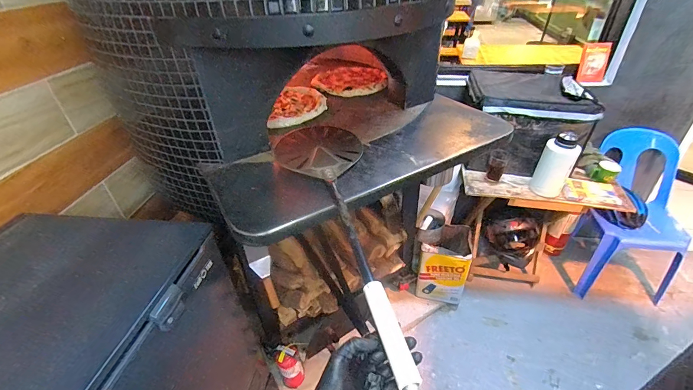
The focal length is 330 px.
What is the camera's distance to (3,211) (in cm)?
101.1

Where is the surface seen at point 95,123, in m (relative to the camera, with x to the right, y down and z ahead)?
(-0.965, -0.275, 1.286)

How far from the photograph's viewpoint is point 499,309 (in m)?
1.793

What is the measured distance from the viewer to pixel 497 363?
155.7cm

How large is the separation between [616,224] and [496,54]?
143.0cm

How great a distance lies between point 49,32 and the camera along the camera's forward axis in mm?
1098

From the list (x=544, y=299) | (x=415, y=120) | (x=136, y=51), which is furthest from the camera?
(x=544, y=299)

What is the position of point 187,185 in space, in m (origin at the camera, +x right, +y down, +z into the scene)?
(-0.445, -0.027, 0.935)

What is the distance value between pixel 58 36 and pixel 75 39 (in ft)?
0.167

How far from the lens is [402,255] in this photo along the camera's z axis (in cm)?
163.8

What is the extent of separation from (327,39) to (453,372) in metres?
1.517

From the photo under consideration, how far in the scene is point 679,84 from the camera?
1563 millimetres

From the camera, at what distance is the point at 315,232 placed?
4.578ft

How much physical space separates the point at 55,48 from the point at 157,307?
3.355 feet

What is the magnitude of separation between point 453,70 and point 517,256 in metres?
1.030

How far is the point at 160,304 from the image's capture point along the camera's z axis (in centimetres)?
70.2

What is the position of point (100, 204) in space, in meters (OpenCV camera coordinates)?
(-1.003, 0.037, 1.362)

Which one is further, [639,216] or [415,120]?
[639,216]

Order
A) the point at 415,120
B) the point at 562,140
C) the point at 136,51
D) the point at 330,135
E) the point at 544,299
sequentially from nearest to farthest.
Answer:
the point at 136,51 < the point at 330,135 < the point at 415,120 < the point at 562,140 < the point at 544,299

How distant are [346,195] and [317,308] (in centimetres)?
84.8

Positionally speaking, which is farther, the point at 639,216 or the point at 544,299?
the point at 544,299

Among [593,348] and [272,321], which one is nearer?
[272,321]

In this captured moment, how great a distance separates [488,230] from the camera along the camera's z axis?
73.73 inches
